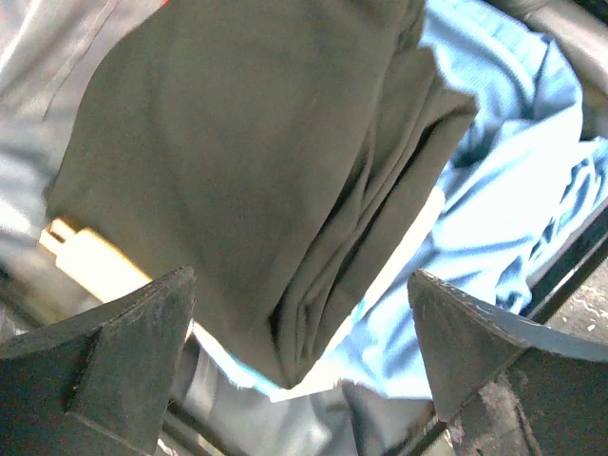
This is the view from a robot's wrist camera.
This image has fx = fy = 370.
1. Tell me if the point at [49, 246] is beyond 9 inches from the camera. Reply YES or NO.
YES
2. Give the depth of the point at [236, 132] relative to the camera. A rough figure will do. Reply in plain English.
The point at [236, 132] sits about 8 inches away.
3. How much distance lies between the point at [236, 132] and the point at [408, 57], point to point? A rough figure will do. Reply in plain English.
Around 4 inches.
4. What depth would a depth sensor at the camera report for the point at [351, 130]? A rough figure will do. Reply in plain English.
Approximately 7 inches.
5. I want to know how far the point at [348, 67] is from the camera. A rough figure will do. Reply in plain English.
I'd estimate 7 inches.
